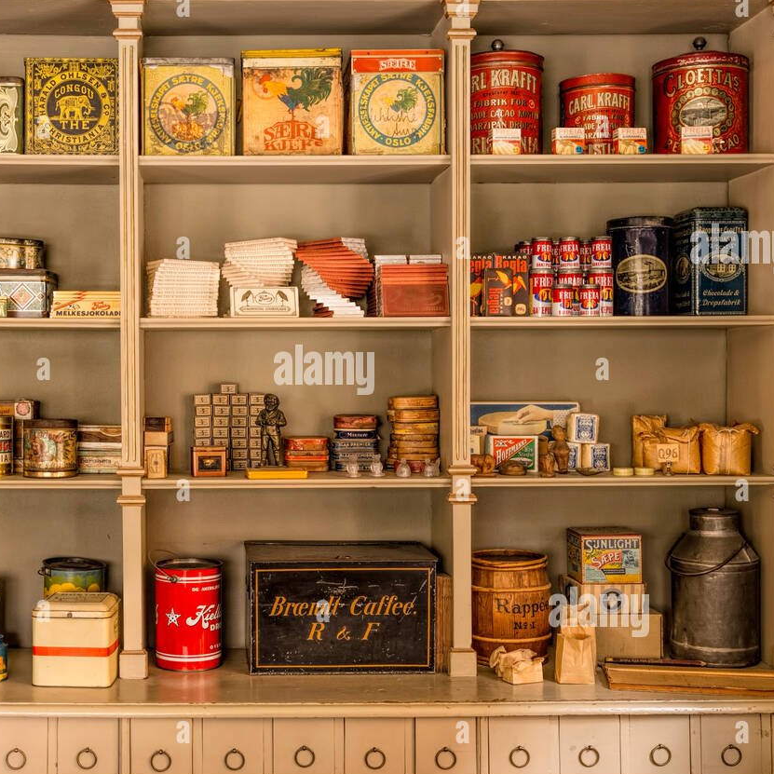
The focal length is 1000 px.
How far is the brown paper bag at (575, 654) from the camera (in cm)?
300.6
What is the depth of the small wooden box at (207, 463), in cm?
317.8
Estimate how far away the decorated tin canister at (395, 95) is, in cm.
308.2
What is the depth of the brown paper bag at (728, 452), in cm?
314.8
